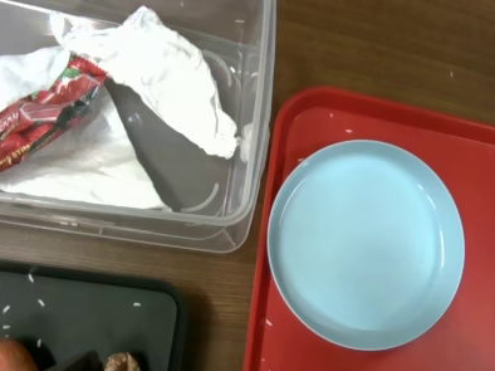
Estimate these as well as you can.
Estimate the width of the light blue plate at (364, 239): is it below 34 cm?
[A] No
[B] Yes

B

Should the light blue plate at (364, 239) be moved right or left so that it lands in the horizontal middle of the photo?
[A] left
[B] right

A

